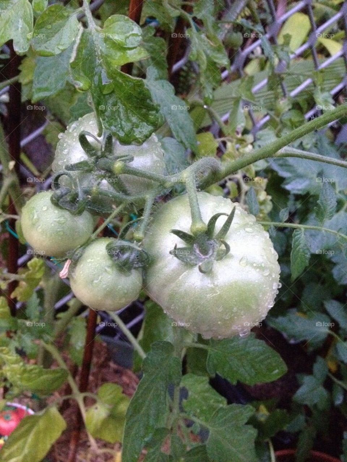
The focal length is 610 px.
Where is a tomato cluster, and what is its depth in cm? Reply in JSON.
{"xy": [171, 271], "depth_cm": 30.3}
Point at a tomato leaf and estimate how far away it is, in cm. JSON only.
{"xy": [115, 94], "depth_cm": 29.3}
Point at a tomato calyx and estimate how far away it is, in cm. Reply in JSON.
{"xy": [204, 244], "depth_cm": 29.1}
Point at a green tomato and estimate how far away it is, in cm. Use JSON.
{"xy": [226, 278], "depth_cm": 29.8}
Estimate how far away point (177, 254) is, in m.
0.29
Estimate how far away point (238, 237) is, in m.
0.31
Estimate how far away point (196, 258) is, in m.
0.30
